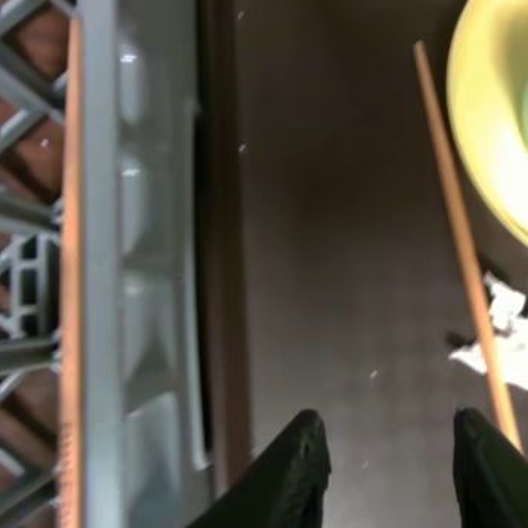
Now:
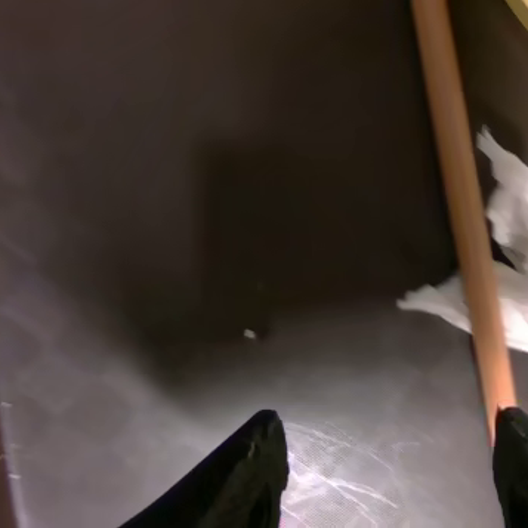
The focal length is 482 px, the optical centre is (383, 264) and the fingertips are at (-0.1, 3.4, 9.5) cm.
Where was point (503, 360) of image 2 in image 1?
[503, 389]
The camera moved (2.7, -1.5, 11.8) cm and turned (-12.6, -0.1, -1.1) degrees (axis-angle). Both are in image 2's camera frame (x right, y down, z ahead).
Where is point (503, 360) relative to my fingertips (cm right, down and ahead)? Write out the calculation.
Same point in image 1: (503, 389)
Lens distortion: small
Corrected for the turn = (503, 389) rotated by (12.6, 0.1, 1.1) degrees = (499, 283)
Parallax in y = 283 - 360 = -77 px
Pixels from centre = 283 - 264 = 19 px
Depth = (focal length × move down - pixels from centre × move ahead) / parallax = (482 × (-1.5) - 19 × 11.8) / (-77) = (-723 - 224.2) / (-77) = -947.2 / (-77) = 12.3 cm
Right of the camera = (x - centre x) × depth / focal length = (503 - 383) × 12.3 / 482 = 3.1 cm
Down from the camera = (y - centre y) × depth / focal length = (360 - 264) × 12.3 / 482 = 2.4 cm
Offset = (right, down, depth) - fingertips = (3.1, 2.4, 12.3) - (-0.1, 3.4, 9.5) = (3.2, -1.0, 2.8) cm
Between the fingers? no
